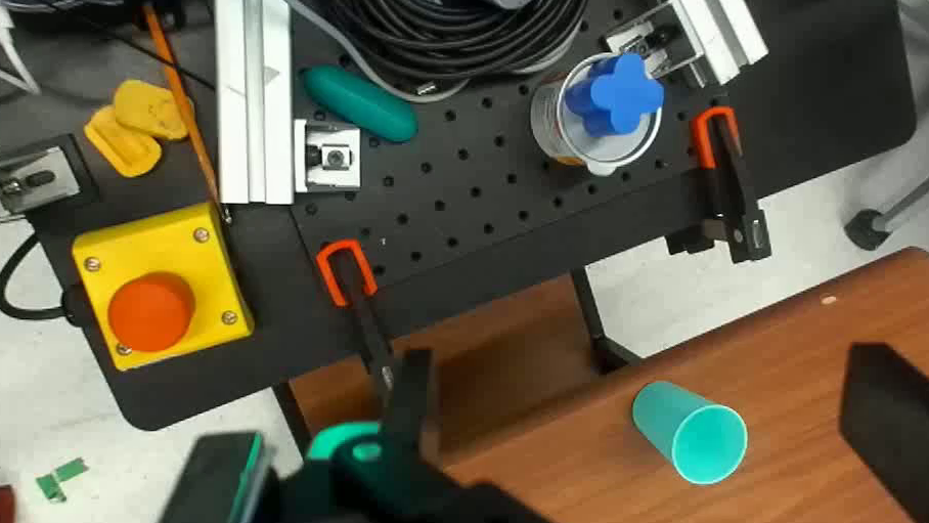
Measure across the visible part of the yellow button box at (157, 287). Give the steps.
Real size ≈ 8.0 cm
Edges: (92, 306), (230, 267)
Apparent size = √((230 − 92)² + (306 − 267)²) = 143 px
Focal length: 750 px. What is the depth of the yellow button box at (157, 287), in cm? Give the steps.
Depth = focal length × real size / apparent size = 750 × 8.0 / 143 = 42.0 cm
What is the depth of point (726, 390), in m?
0.534
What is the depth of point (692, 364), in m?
0.526
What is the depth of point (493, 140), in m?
0.504
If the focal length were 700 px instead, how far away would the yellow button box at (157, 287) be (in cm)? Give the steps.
Depth = focal length × real size / apparent size = 700 × 8.0 / 143 = 39.2 cm
